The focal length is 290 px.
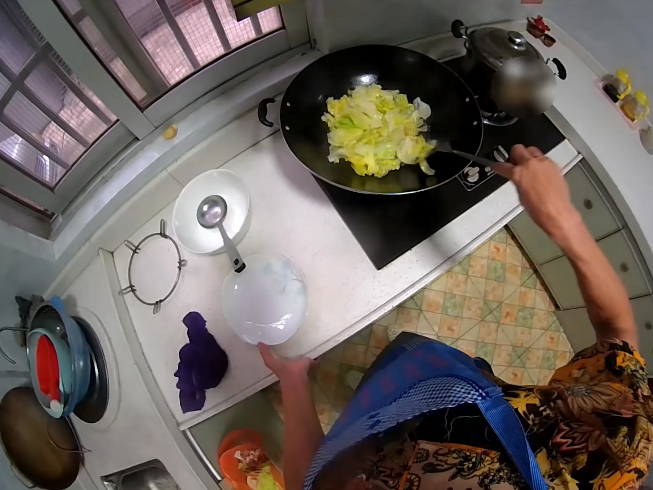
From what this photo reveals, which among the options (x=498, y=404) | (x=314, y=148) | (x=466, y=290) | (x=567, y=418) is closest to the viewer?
(x=567, y=418)

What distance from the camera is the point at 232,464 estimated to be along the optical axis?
2.092ft

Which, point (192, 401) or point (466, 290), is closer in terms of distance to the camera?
point (192, 401)

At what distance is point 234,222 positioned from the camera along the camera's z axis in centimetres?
69.4

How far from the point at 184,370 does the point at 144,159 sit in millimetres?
532

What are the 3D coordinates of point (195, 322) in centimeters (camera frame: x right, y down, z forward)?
(-32.1, 18.3, 64.3)

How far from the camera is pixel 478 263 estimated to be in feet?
4.37

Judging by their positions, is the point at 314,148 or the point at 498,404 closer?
the point at 498,404

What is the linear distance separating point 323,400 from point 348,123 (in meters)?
1.22

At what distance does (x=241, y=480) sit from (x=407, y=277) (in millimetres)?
729

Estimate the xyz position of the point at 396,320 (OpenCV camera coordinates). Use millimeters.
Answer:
(323, 350, 1299)

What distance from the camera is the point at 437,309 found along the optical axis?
1.30 m

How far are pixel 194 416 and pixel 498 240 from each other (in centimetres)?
151.8

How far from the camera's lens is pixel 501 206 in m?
0.64

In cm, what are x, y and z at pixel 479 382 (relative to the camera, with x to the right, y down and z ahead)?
(15.0, 13.6, 23.7)

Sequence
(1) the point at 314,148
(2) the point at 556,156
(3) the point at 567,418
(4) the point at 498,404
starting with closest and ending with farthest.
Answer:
1. (3) the point at 567,418
2. (4) the point at 498,404
3. (1) the point at 314,148
4. (2) the point at 556,156

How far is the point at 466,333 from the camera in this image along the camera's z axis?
1.23 metres

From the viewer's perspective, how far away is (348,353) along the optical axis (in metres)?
1.34

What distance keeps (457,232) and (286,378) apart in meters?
0.49

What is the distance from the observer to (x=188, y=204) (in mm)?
676

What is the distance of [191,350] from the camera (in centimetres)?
62.1

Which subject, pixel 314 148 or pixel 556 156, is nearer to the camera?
pixel 314 148

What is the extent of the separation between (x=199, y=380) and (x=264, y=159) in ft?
1.92
